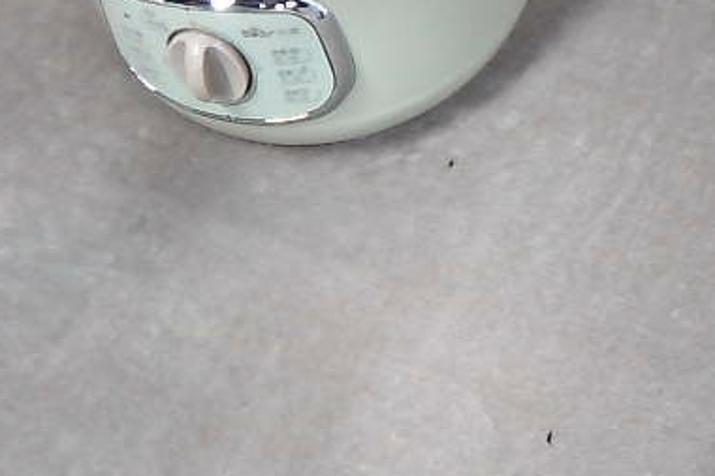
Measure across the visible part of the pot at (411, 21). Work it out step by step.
Real size ≈ 20.0 cm
Opposite edges: (110, 31), (510, 31)
Apparent size = 510 - 110 = 400 px
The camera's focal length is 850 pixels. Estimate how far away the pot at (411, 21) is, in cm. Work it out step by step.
Distance from the camera = focal length * real size / apparent size = 850 * 20.0 / 400 = 42.5 cm
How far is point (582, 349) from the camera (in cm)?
40.5
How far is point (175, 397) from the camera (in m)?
0.418
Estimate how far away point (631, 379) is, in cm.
39.6
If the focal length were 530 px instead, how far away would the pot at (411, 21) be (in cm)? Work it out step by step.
Distance from the camera = focal length * real size / apparent size = 530 * 20.0 / 400 = 26.5 cm
